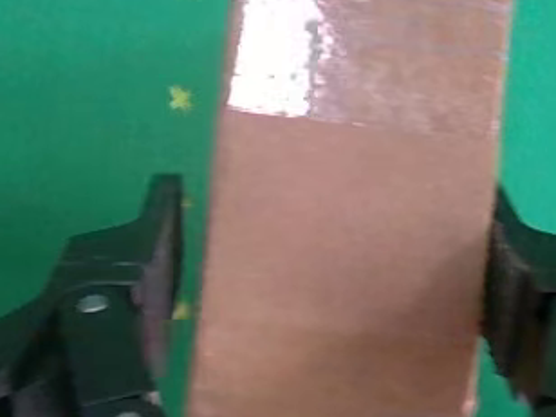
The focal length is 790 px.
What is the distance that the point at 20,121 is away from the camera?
381 mm

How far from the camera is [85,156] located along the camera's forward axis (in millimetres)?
379

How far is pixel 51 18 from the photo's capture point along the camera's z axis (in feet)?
1.243

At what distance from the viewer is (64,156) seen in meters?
0.380

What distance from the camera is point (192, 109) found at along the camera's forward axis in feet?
1.227

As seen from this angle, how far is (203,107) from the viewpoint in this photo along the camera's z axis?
374mm

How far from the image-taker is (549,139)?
36.0 cm

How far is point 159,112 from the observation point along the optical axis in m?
0.375

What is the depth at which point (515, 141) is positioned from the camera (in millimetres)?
361
